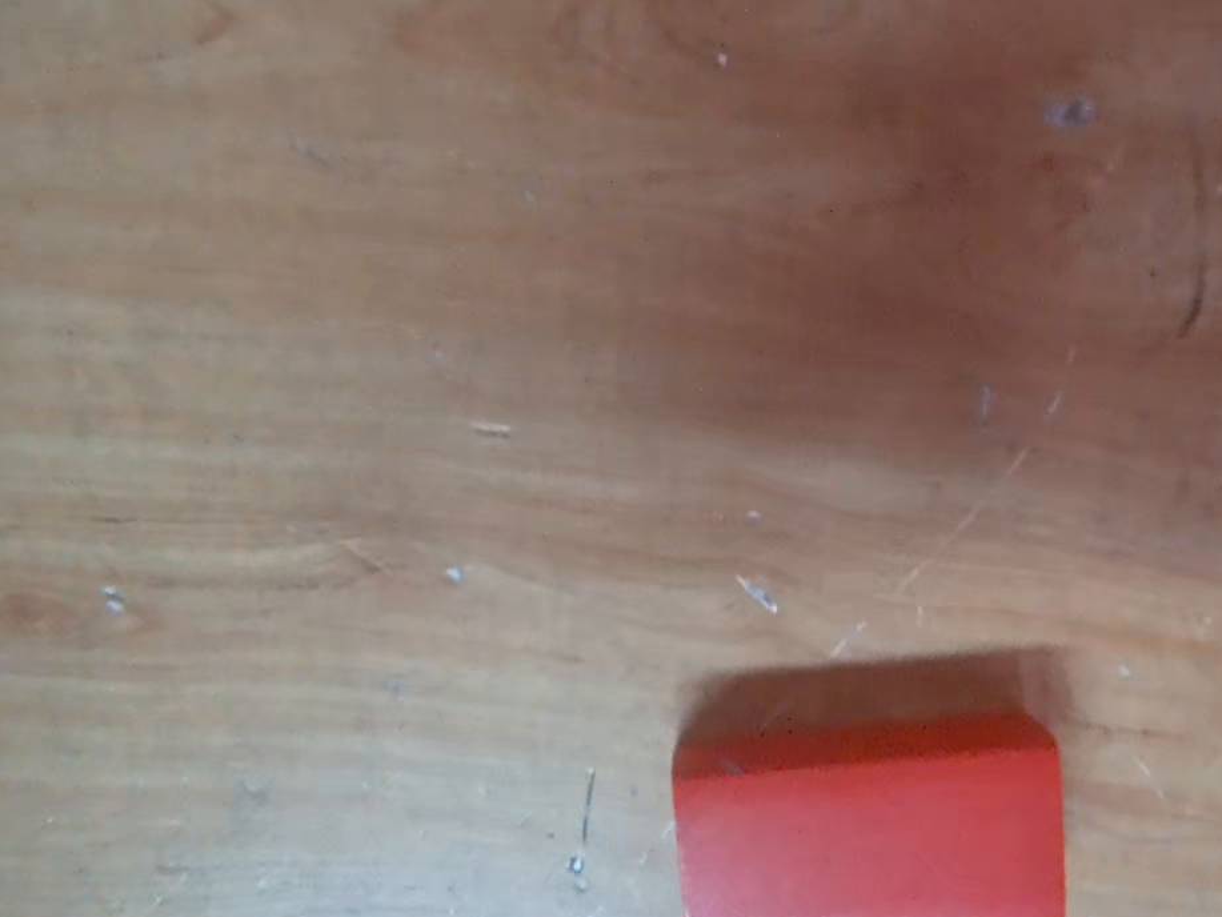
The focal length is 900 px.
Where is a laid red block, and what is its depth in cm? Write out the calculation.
Pixel: (892, 832)
Endpoints: (680, 852), (1061, 817)
Size in the image = √((1061 − 680)² + (852 − 817)²) = 383 px
Actual size ≈ 6.1 cm
Distance from the camera = focal length × actual size ÷ size in the image = 900 × 6.1 ÷ 383 = 14.3 cm
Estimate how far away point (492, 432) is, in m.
0.15
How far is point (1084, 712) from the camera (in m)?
0.16
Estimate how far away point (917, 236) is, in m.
0.15
